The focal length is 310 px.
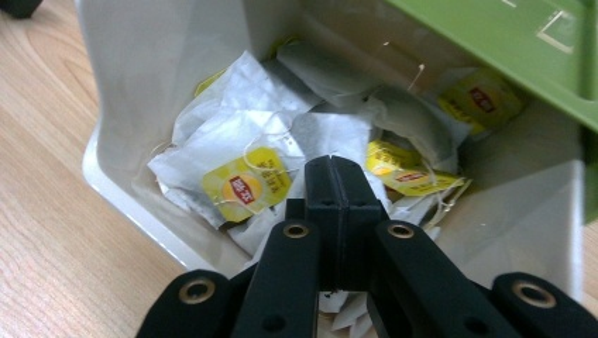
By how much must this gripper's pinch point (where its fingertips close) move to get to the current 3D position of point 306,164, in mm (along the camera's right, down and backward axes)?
(-5, -8, -12)

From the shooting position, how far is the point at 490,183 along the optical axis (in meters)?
0.12

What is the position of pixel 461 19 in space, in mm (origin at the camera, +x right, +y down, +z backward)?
(50, -46, -93)

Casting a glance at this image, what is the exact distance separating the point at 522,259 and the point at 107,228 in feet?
0.57

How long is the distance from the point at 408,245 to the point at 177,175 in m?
0.09

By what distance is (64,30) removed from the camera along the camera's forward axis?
220mm

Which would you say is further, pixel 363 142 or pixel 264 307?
pixel 363 142

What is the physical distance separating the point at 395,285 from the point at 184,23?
110mm

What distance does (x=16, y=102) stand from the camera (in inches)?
7.10

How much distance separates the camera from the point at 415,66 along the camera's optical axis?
16.9 centimetres

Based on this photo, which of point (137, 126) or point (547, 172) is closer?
point (547, 172)

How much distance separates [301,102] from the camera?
164 millimetres

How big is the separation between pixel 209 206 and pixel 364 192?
7.1 cm

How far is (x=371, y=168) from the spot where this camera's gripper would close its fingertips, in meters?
0.04

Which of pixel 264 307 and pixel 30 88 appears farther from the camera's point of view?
pixel 30 88

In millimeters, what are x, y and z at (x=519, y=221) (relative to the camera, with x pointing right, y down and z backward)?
(68, 16, -93)

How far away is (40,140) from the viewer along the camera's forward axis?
0.17 metres

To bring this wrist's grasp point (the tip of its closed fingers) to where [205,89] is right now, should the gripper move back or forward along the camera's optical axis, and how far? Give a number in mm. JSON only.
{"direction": "forward", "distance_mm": 27}

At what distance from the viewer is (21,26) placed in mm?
213

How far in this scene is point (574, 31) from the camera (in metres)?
0.12

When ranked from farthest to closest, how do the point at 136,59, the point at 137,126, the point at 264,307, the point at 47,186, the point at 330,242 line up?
the point at 47,186 → the point at 137,126 → the point at 136,59 → the point at 330,242 → the point at 264,307

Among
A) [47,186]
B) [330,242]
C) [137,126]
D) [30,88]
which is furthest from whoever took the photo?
[30,88]

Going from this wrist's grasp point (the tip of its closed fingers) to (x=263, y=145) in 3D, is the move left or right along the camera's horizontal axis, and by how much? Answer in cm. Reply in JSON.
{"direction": "left", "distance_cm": 2.2}

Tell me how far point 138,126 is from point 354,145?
92 mm

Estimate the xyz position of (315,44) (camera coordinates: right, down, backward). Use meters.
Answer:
(0.010, -0.076, -0.186)

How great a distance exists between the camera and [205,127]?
0.12 m

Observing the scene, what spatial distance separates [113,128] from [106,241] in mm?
69
